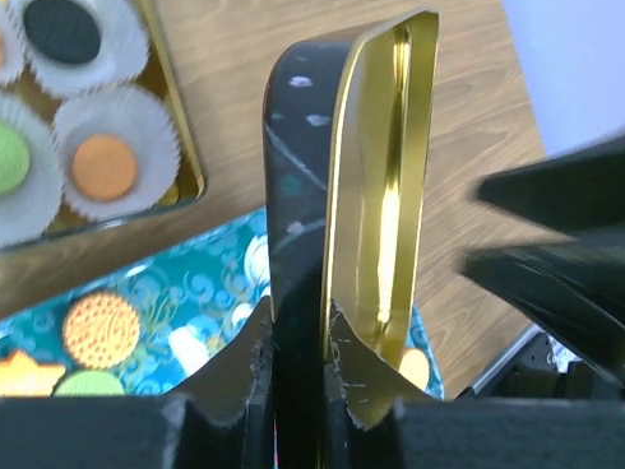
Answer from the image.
Is pixel (603, 325) more remote from the camera than pixel (248, 259)? (Y/N)
N
Next, the distance between pixel (158, 165) and pixel (248, 259).
About 103 millimeters, straight-line.
Pixel (158, 165): more than 600 millimeters from the lens or not? (Y/N)
N
Roughly how far is pixel (59, 217) from pixel (603, 325) in the actual scene?
Just about 294 millimeters.
Measured from the camera, is pixel (78, 37) farther than pixel (392, 106)? (Y/N)
Y
In three-dimensional space, how far apart are pixel (392, 106) and pixel (78, 37)?
It comes to 222 millimeters.
Would you say pixel (59, 217) sits under 700 millimeters away from the camera? (Y/N)
Y
